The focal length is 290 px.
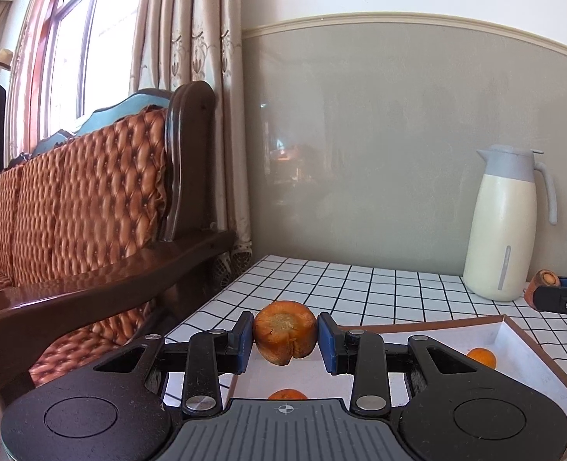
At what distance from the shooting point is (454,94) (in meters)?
0.47

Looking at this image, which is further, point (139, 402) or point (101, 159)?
point (101, 159)

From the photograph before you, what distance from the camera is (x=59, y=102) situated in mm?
1246

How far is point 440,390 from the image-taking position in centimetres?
5.8

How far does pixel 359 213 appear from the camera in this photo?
1.990 feet

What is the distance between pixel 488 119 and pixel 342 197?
1.212 feet

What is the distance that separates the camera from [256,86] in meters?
0.62

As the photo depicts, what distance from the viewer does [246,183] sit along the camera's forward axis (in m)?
0.66

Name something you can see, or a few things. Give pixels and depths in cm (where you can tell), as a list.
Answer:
- wooden sofa (92, 213): 59.6 cm
- black-and-white checked cloth (364, 284): 50.2 cm
- orange carrot chunk (285, 336): 12.4 cm
- shallow brown box (542, 354)

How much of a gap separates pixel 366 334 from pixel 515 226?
17.54 inches

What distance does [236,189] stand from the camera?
2.124 feet

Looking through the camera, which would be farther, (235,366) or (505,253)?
(505,253)

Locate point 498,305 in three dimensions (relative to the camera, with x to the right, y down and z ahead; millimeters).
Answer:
(371, 123, 387)

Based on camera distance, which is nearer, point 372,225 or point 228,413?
point 228,413

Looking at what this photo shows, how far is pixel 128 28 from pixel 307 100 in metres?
0.92

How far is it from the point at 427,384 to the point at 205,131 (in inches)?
24.47

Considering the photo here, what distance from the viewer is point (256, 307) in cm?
43.2

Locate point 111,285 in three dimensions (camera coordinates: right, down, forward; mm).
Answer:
(-224, 68, 326)
